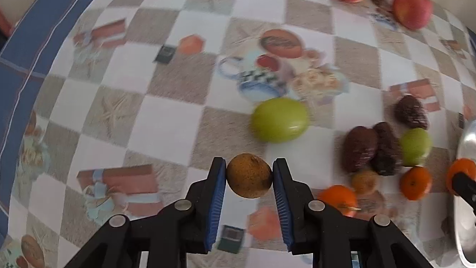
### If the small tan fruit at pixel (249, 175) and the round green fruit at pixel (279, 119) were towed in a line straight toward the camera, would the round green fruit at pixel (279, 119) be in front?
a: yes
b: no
b

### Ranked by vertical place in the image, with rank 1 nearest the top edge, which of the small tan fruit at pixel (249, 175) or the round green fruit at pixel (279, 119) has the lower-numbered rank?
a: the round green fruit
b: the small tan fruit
a

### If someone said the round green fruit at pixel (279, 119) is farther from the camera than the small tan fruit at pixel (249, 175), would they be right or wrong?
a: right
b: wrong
a

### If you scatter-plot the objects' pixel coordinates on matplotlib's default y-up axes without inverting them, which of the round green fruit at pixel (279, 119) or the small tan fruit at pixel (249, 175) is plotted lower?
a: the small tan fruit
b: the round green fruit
b

